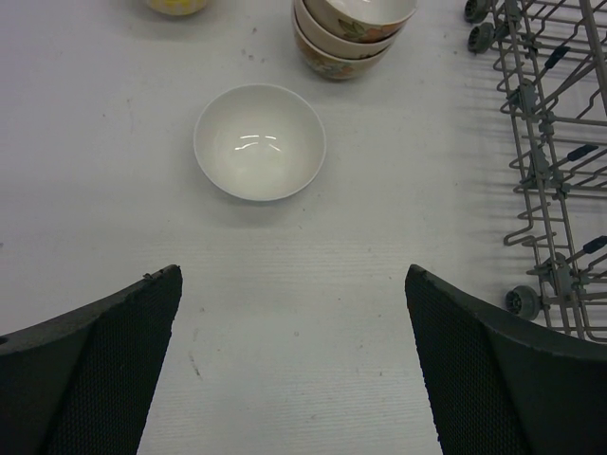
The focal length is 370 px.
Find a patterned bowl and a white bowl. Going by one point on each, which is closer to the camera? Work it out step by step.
Patterned bowl: pixel (358, 21), depth ≈ 31.9 cm
White bowl: pixel (260, 142), depth ≈ 39.7 cm
Comparison: 31.9 < 39.7
Closer to the camera: patterned bowl
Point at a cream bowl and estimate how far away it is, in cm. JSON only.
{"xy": [336, 46], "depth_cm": 35.6}
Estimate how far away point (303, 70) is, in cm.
42.8
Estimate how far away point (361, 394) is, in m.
0.35
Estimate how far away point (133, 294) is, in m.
0.11
